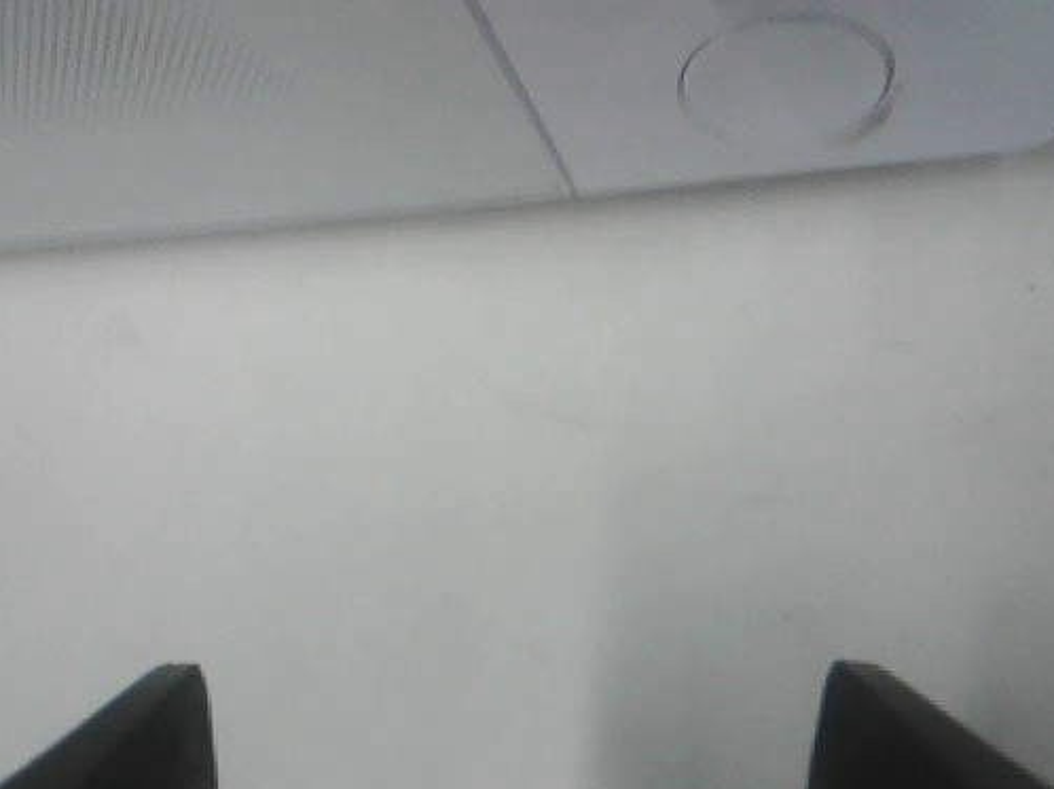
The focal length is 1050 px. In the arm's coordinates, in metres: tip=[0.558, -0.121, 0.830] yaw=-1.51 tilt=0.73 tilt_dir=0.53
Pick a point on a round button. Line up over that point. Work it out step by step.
Round button: pixel (786, 83)
Where the gripper would land: (666, 752)
Error right in the picture ≈ 0.033 m
Error up in the picture ≈ 0.109 m
Picture right, in the arm's axes = (cos(yaw), sin(yaw)) = (cos(-1.51), sin(-1.51)) = (0.061, -0.998)
Picture up, in the arm's axes = (-sin(yaw), cos(yaw)) = (0.998, 0.061)
Move = error right × picture right + error up × picture up = 0.033 × (0.061, -0.998) + 0.109 × (0.998, 0.061) = (0.111, -0.026) m
Target = tip + move = (0.558, -0.121) + (0.111, -0.026) = (0.669, -0.147) m
Length of the move = √(0.111² + (-0.026)²) = 0.114 m
Already lined up (within 0.02 m)? 0.114 ≥ 0.02, so no
